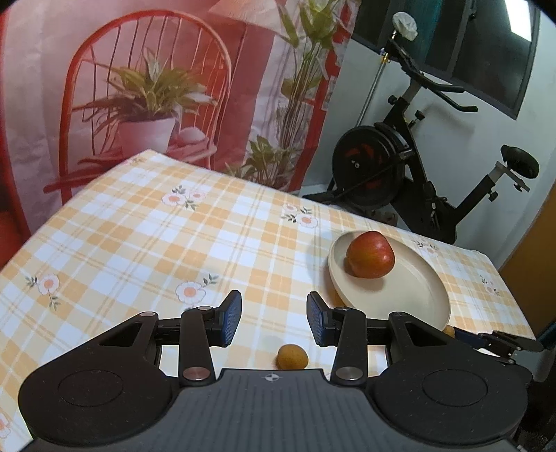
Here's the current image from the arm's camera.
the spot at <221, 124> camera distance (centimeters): 65
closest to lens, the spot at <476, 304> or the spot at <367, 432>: spot at <367, 432>
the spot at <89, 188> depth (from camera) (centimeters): 35
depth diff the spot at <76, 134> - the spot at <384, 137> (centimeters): -81
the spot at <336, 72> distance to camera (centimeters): 83
